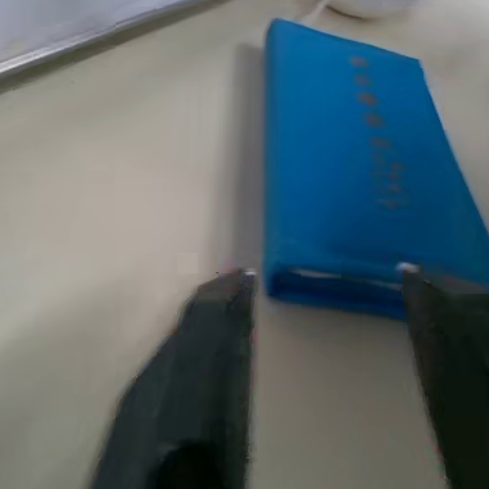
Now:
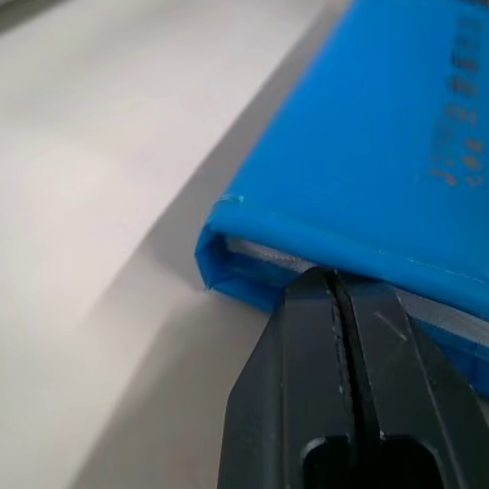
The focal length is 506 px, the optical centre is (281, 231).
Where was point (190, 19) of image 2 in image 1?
[216, 64]
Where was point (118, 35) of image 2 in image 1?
[162, 69]
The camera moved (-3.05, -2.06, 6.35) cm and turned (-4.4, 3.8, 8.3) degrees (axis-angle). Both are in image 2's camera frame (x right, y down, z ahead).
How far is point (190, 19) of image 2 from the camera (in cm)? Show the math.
In image 1: (216, 64)
Lens distortion: small
Corrected for the turn = (216, 64) rotated by (4.4, -3.8, -8.3) degrees = (152, 32)
Shift in x = 152 − 190 = -38 px
Pixels from centre = 152 − 281 = -129 px
Depth = (focal length × move right − pixels from centre × move ahead) / shift = (506 × (-3.05) − (-129) × 6.35) / (-38) = (-1543.3 − (-819.15)) / (-38) = -724.15 / (-38) = 19.1 cm
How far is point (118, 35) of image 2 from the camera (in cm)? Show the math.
In image 1: (162, 69)
Lens distortion: small
Corrected for the turn = (162, 69) rotated by (4.4, -3.8, -8.3) degrees = (96, 44)
Shift in x = 96 − 118 = -22 px
Pixels from centre = 96 − 281 = -185 px
Depth = (focal length × move right − pixels from centre × move ahead) / shift = (506 × (-3.05) − (-185) × 6.35) / (-22) = (-1543.3 − (-1174.75)) / (-22) = -368.55 / (-22) = 16.8 cm
